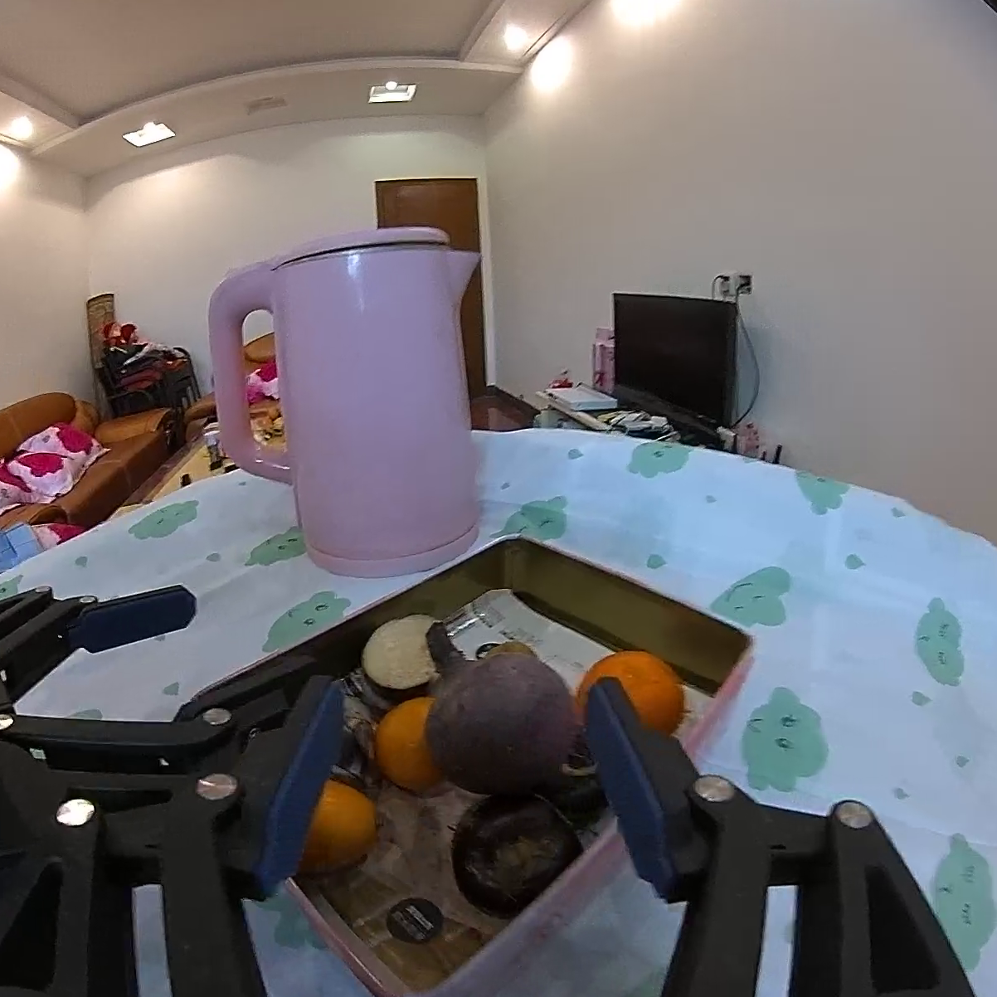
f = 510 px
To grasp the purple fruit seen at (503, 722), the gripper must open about 5cm.
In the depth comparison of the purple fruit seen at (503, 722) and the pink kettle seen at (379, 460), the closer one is the purple fruit.
